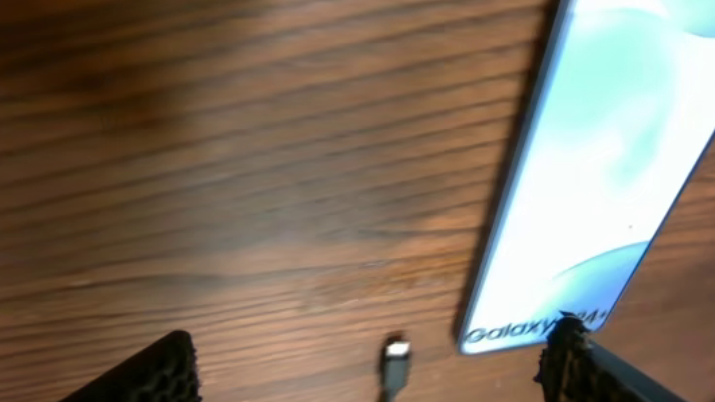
Depth estimate for the point at 458,283, please. Give it in cm. Use a full sentence. The distance between the lens and the point at 458,283 is 17.1 centimetres.
Looking at this photo, what's the depth of the point at 410,229, in cm? Use a full sentence. From the lens, the point at 410,229 is about 14.9 centimetres away.
What's the camera's distance to the point at 6,116, in cm? Use a full sentence. Along the camera's viewing axis, the point at 6,116 is 10.0 centimetres out.
Which is farther away in this picture, the point at 62,375 or the point at 605,74? Use a full sentence. Between the point at 62,375 and the point at 605,74, the one lying at greater depth is the point at 62,375.
Estimate the distance from the camera to the point at 428,196. Give it in cm. Use a full sentence. The point at 428,196 has a depth from the camera of 14.3 centimetres.
Depth of the point at 528,133 from the viewer, in cm? Use a full sentence. The distance between the lens and the point at 528,133 is 13.3 centimetres.
What distance separates the point at 6,116 from the point at 410,229, in cm? Reply in plain English. Straight-line distance, the point at 6,116 to the point at 410,229: 11.4 centimetres.
